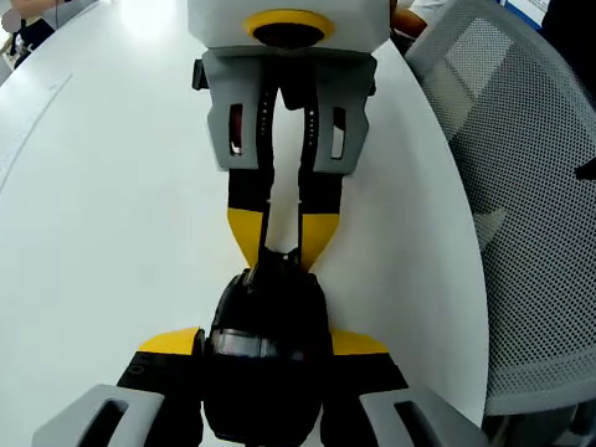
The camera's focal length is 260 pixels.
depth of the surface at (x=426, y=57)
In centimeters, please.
27.5 centimeters.
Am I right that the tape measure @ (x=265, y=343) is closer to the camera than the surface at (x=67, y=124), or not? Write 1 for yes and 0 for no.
1
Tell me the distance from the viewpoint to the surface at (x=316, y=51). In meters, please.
Depth: 0.103 meters.
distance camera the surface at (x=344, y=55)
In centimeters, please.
Estimated at 10.4 centimeters.
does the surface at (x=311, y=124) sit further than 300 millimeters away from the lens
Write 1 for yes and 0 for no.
0
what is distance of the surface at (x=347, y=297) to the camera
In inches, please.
6.7 inches or so.
